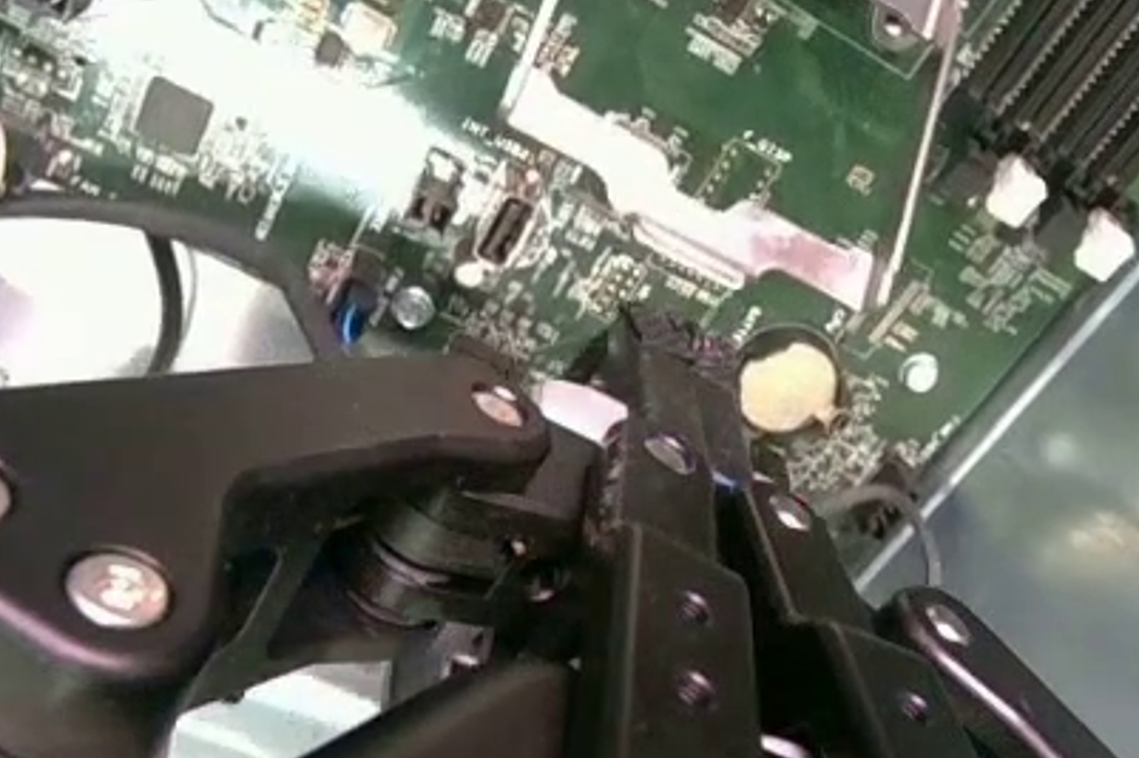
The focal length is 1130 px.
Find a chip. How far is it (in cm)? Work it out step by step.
Location: (171, 120)
Opposite edges: (143, 104), (204, 134)
Span in pixels = sqrt((204 - 143)^2 + (134 - 104)^2) = 68 px
Physical span: about 1.1 cm
Depth = focal length * physical span / span in pixels = 1130 * 1.1 / 68 = 18.3 cm
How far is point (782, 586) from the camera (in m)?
0.11
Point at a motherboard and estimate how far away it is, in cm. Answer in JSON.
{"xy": [827, 63], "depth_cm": 19.2}
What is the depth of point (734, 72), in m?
0.19
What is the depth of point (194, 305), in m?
0.23
